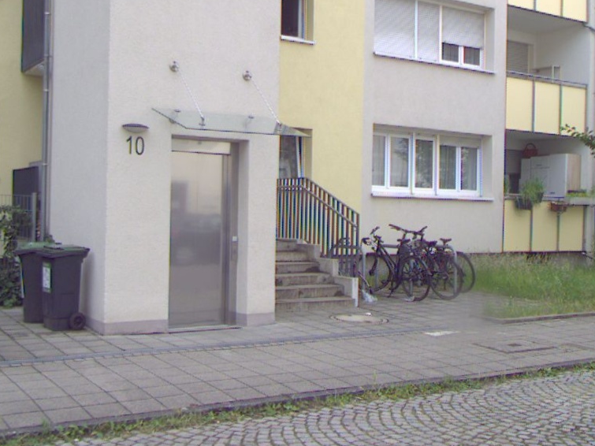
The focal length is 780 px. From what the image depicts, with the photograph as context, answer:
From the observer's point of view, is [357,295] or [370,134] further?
[370,134]

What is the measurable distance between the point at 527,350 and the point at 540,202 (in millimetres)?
10982

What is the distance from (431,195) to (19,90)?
8915 millimetres

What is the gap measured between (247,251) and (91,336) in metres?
2.26

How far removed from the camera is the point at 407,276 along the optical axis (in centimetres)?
1270

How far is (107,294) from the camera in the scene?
873 cm

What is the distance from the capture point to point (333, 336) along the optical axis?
8962mm

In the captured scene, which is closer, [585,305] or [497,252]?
[585,305]

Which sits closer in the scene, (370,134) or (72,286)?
(72,286)

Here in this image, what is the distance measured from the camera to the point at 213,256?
10.0 m

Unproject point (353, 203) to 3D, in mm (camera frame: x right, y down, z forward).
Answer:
(1114, -382, 15776)

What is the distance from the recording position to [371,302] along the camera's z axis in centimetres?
1152

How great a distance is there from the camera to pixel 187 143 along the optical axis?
9.56 m

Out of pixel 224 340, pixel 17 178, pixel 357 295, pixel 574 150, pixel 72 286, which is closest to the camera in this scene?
pixel 72 286

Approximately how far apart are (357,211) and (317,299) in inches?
195

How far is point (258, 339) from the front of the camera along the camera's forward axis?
9.65m

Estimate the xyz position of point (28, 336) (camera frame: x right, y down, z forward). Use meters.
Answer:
(-2.85, 1.16, 8.11)

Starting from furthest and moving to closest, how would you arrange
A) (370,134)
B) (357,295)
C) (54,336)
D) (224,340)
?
(370,134) > (357,295) > (224,340) > (54,336)

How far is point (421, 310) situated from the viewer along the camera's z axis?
36.5 feet

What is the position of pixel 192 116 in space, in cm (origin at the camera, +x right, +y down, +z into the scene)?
(-127, -124, 930)

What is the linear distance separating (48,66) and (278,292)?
14.4 feet

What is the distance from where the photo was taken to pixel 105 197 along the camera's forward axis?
28.5 feet

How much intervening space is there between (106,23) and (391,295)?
626 centimetres
